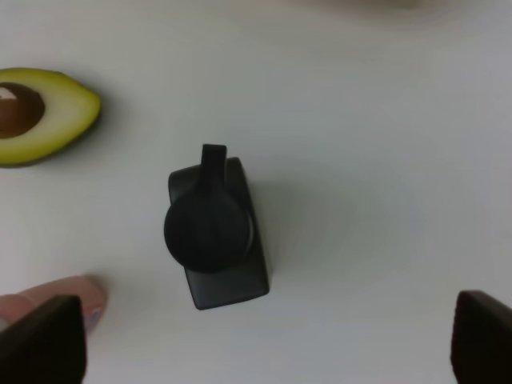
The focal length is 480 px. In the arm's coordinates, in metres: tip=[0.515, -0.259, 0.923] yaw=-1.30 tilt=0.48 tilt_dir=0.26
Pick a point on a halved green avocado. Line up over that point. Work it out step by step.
Halved green avocado: at (48, 120)
Where the gripper would land: (264, 286)
Offset right in the image ≈ -0.125 m
Offset up in the image ≈ 0.090 m
Image right, in the arm's axes = (cos(yaw), sin(yaw)) = (cos(-1.30), sin(-1.30)) = (0.267, -0.964)
Image up, in the arm's axes = (-sin(yaw), cos(yaw)) = (0.964, 0.267)
Move = offset right × image right + offset up × image up = -0.125 × (0.267, -0.964) + 0.090 × (0.964, 0.267) = (0.053, 0.145) m
Target = tip + move = (0.515, -0.259) + (0.053, 0.145) = (0.568, -0.114) m
Distance to move = √(0.053² + 0.145²) = 0.154 m
Lined up before moving (within 0.02 m)? 0.154 ≥ 0.02, so no
